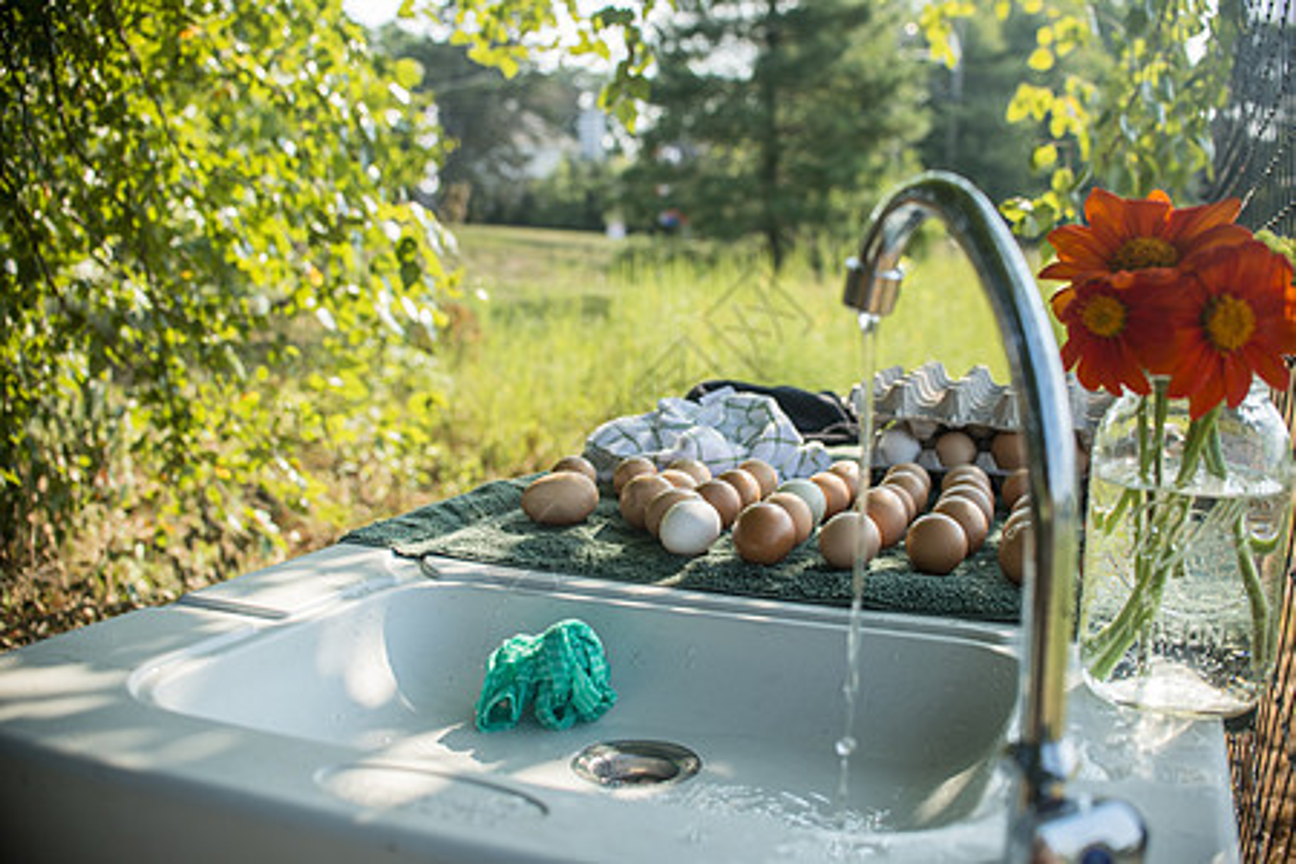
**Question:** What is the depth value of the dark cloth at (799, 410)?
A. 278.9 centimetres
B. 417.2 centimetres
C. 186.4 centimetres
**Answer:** C

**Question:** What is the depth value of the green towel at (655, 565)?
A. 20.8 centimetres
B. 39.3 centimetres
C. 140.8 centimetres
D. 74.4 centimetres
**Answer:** C

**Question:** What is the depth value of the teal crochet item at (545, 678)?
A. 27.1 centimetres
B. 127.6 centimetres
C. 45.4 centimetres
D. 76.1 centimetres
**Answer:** B

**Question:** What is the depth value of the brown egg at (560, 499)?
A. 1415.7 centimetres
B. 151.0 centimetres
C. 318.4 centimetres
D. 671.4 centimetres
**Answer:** B

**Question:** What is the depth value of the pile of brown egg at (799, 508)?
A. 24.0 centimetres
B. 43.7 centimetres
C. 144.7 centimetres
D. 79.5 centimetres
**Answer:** C

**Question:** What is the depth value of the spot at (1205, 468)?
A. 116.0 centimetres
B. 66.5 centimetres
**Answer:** A

